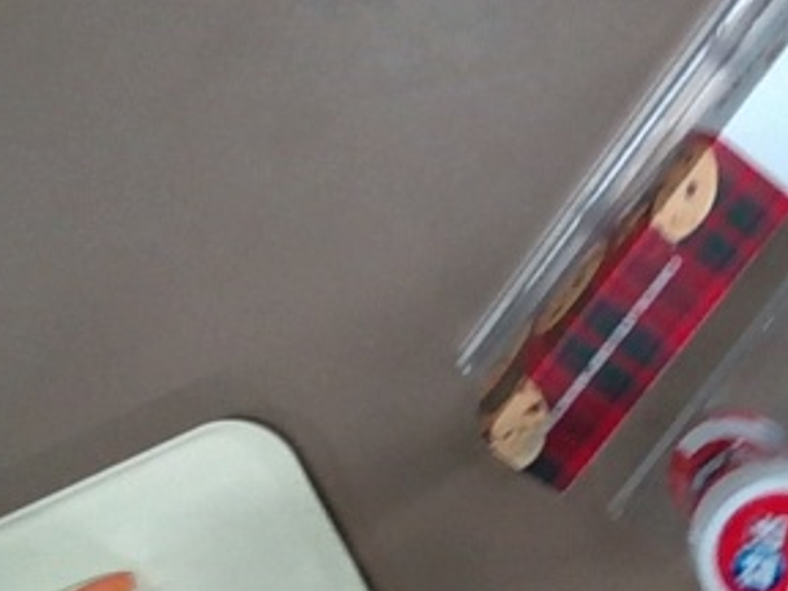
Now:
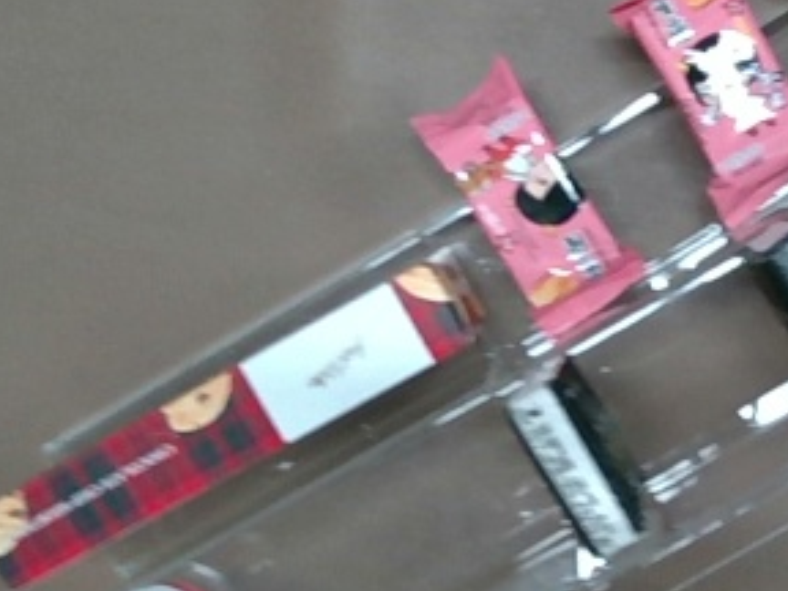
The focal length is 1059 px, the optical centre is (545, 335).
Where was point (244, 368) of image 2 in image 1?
[724, 136]
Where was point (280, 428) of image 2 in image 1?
[787, 187]
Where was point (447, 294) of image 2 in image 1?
out of view
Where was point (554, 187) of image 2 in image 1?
out of view
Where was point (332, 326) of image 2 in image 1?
out of view
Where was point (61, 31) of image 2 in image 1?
out of view
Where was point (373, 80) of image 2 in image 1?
out of view
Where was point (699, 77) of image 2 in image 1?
out of view
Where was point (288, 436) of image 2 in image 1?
out of view
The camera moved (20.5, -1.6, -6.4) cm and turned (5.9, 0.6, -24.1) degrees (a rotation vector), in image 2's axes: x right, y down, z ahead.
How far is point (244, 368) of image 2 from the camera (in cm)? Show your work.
Same point in image 1: (724, 136)
Lens distortion: small
Corrected for the turn = (724, 136) rotated by (-5.9, -0.6, 24.1) degrees = (754, 331)
Shift in x = 754 − 244 = 510 px
Pixels from centre = 754 − 545 = 209 px
Depth = (focal length × move right − pixels from centre × move ahead) / shift = (1059 × 20.5 − 209 × (-6.4)) / 510 = (21709.5 − (-1337.6)) / 510 = 23047.1 / 510 = 45.2 cm
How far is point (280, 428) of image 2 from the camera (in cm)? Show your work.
Same point in image 1: (787, 187)
Lens distortion: small
Corrected for the turn = (787, 187) rotated by (-5.9, -0.6, 24.1) degrees = (791, 402)
Shift in x = 791 − 280 = 511 px
Pixels from centre = 791 − 545 = 246 px
Depth = (focal length × move right − pixels from centre × move ahead) / shift = (1059 × 20.5 − 246 × (-6.4)) / 511 = (21709.5 − (-1574.4)) / 511 = 23283.9 / 511 = 45.6 cm
